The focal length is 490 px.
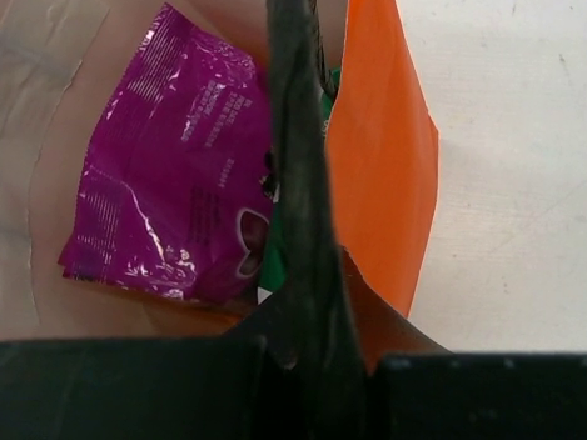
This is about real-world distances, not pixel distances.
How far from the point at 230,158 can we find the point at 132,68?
0.189ft

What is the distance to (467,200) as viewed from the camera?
0.387 metres

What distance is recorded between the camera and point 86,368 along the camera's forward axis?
34 mm

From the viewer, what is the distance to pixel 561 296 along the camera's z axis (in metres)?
0.369

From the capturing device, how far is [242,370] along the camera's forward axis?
0.034m

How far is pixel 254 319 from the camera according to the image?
0.091 meters

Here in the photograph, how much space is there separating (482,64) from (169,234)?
307 millimetres

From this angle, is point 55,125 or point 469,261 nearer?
point 55,125

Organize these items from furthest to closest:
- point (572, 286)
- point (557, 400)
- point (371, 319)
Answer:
point (572, 286) > point (371, 319) > point (557, 400)

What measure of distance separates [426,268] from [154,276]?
0.234m

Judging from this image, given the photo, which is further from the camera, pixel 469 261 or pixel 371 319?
pixel 469 261

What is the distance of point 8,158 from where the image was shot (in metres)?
0.230

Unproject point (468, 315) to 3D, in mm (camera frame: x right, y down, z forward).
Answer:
(137, 75, 377)

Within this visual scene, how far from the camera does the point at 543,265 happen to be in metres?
0.373

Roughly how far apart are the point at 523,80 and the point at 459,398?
42.3cm

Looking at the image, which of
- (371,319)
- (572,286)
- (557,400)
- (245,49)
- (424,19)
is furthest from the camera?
(424,19)

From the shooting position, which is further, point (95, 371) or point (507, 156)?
point (507, 156)

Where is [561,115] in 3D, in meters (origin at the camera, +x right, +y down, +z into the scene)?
(0.220, -0.086, 0.384)

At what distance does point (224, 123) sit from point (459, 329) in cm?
25.4

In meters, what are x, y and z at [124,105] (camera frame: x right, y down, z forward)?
(-0.074, -0.050, 0.219)

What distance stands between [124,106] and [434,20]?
0.298m

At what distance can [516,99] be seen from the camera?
0.390m

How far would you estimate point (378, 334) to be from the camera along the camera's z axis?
0.275 ft
